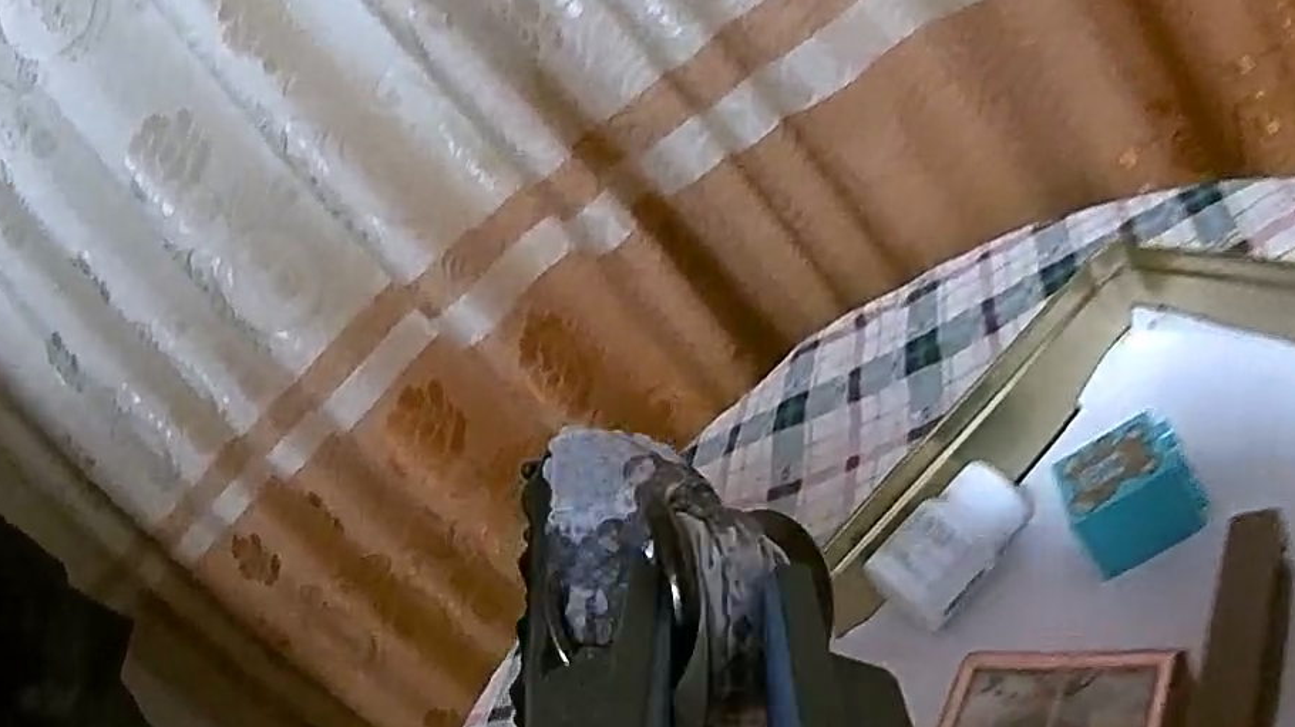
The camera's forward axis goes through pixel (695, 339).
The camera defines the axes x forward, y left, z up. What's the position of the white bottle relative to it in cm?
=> (28.8, -8.5, -5.9)
